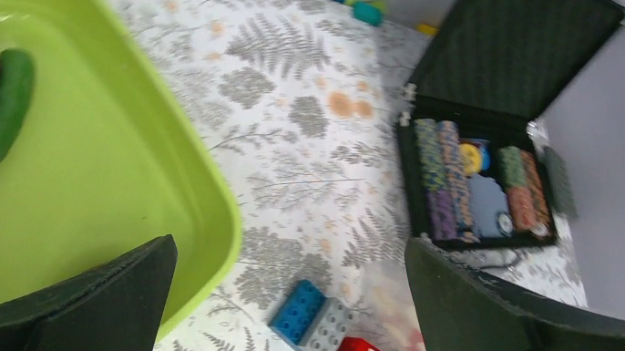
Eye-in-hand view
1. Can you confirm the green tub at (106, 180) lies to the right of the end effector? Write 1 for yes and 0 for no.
0
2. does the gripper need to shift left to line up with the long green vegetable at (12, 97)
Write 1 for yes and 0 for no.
1
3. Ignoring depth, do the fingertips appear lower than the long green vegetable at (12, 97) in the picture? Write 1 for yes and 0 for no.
1.
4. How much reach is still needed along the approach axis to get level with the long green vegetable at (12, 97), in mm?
That'd be 200 millimetres.
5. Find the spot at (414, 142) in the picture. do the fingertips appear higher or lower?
The fingertips are lower in the picture.
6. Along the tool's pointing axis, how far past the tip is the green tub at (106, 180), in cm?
Something like 17.4 centimetres.
